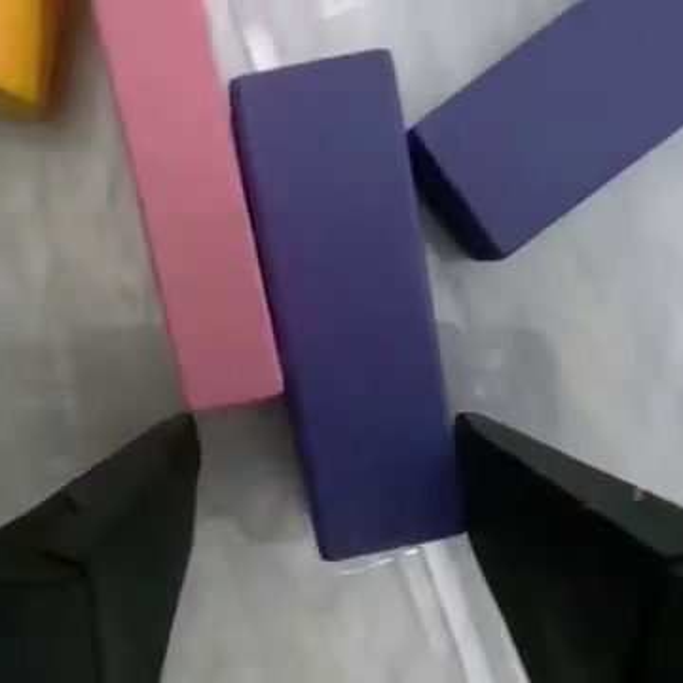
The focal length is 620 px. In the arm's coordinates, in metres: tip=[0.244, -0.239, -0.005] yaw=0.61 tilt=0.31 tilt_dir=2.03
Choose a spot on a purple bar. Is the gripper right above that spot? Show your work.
Purple bar: at (336, 285)
Going straight down, the gripper lands at: (316, 446)
Offset right in the picture ≈ 0.000 m
Offset up in the picture ≈ 0.028 m
Picture right, in the arm's axes = (cos(yaw), sin(yaw)) = (cos(0.61), sin(0.61)) = (0.820, 0.573)
Picture up, in the arm's axes = (-sin(yaw), cos(yaw)) = (-0.573, 0.820)
Move = offset right × picture right + offset up × picture up = 0.000 × (0.820, 0.573) + 0.028 × (-0.573, 0.820) = (-0.016, 0.023) m
Goal = tip + move = (0.244, -0.239) + (-0.016, 0.023) = (0.228, -0.216) m
Length of the move = √((-0.016)² + 0.023²) = 0.028 m
Lined up (within 0.02 m)? 0.028 ≥ 0.02, so no
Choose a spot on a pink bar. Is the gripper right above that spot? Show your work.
Pink bar: at (192, 209)
Going straight down, the gripper lands at: (316, 446)
Offset right in the picture ≈ -0.020 m
Offset up in the picture ≈ 0.037 m
Picture right, in the arm's axes = (cos(yaw), sin(yaw)) = (cos(0.61), sin(0.61)) = (0.820, 0.573)
Picture up, in the arm's axes = (-sin(yaw), cos(yaw)) = (-0.573, 0.820)
Move = offset right × picture right + offset up × picture up = -0.020 × (0.820, 0.573) + 0.037 × (-0.573, 0.820) = (-0.038, 0.019) m
Goal = tip + move = (0.244, -0.239) + (-0.038, 0.019) = (0.206, -0.220) m
Length of the move = √((-0.038)² + 0.019²) = 0.042 m
Lined up (within 0.02 m)? 0.042 ≥ 0.02, so no
